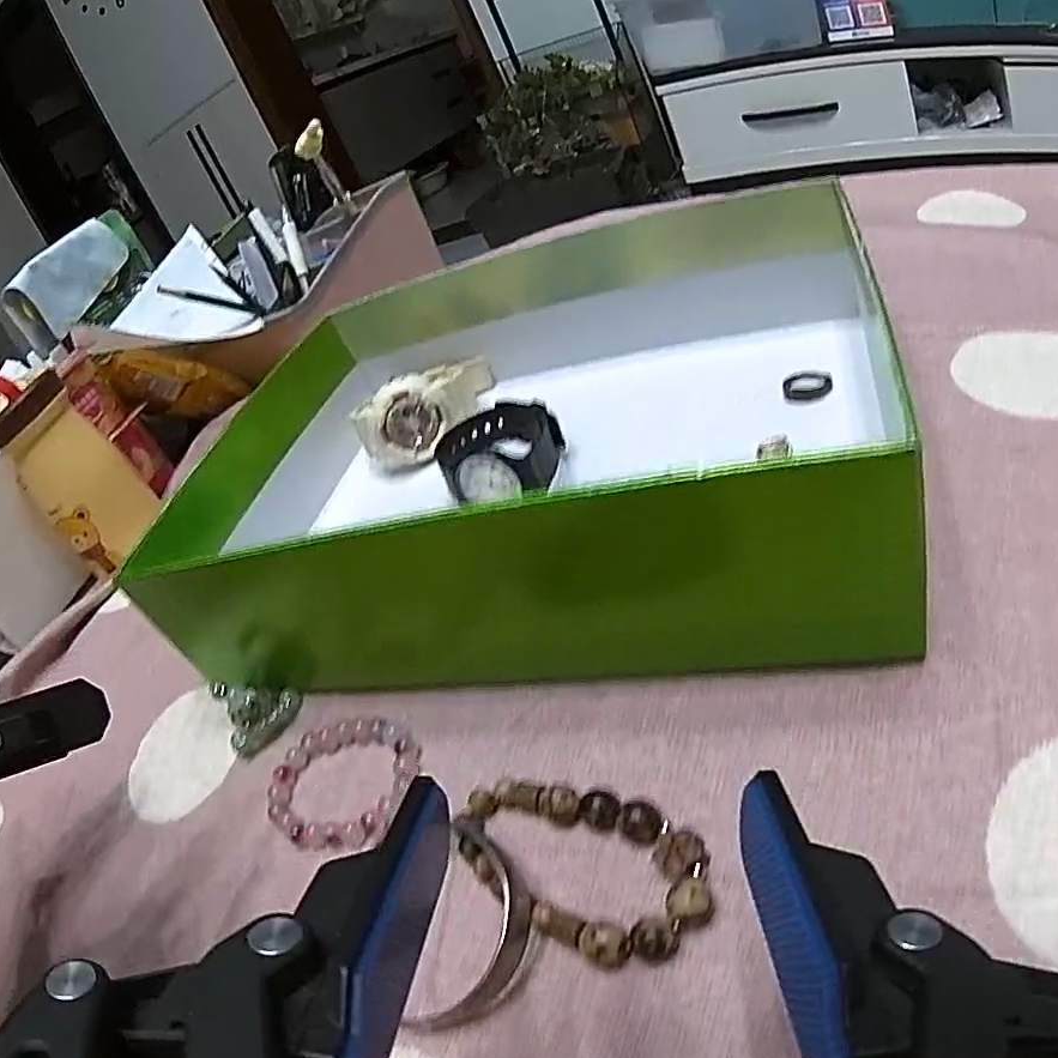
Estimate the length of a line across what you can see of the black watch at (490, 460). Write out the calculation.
Physical size ~ 4.9 cm
Edges: (447, 481), (560, 428)
Size in the image = sqrt((560 - 447)**2 + (481 - 428)**2) = 125 px
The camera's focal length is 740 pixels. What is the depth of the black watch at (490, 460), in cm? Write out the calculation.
Distance = focal length * physical size / size in the image = 740 * 4.9 / 125 = 29.0 cm
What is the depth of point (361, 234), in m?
0.48
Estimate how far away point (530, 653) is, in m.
0.22
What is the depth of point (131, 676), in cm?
32.7
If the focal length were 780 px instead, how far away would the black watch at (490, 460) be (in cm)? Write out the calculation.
Distance = focal length * physical size / size in the image = 780 * 4.9 / 125 = 30.6 cm
